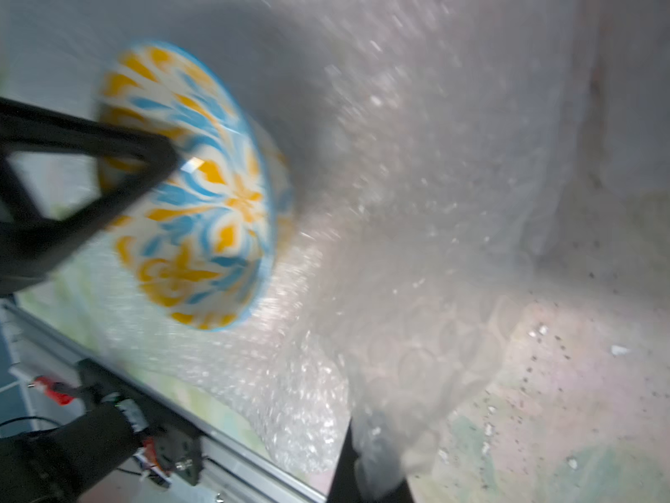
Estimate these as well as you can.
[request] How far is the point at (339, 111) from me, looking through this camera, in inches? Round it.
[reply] I'd estimate 5 inches.
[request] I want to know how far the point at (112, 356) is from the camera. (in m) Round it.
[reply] I'd estimate 0.33 meters.
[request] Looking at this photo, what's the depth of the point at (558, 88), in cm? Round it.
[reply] 10 centimeters.
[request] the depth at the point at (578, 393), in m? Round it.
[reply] I'd estimate 0.12 meters.
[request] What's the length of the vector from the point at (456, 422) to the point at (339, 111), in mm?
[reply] roughly 168 millimeters
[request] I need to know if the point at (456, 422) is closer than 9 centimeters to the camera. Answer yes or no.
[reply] no
